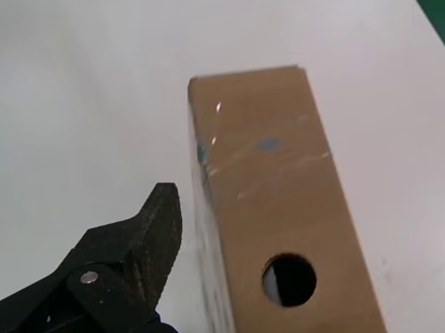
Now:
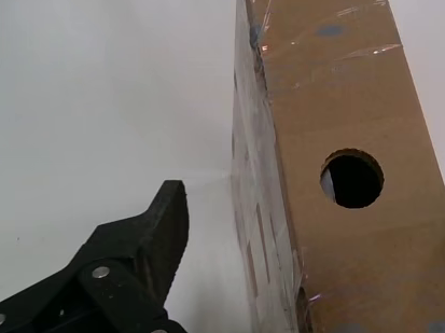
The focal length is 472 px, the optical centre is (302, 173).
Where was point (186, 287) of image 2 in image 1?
out of view
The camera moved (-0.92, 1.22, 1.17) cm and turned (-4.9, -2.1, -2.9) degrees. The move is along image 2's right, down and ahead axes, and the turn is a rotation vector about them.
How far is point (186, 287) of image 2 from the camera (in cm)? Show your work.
Match in image 1: out of view, so can't triangulate
Estimated depth ≈ 33.6 cm
